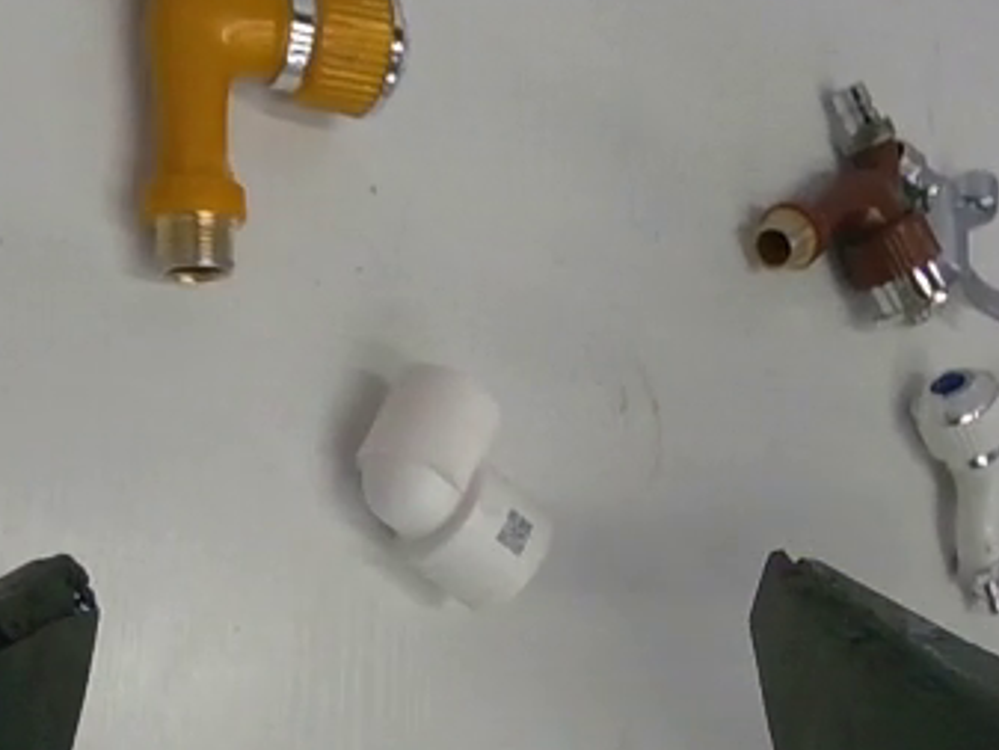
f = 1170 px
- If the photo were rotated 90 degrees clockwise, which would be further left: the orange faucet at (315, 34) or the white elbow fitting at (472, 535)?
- The white elbow fitting.
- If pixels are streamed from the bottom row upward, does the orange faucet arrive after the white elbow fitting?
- Yes.
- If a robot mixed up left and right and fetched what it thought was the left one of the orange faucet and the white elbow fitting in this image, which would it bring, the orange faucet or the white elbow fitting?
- The white elbow fitting.
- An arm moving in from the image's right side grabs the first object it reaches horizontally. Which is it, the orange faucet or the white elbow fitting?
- The white elbow fitting.
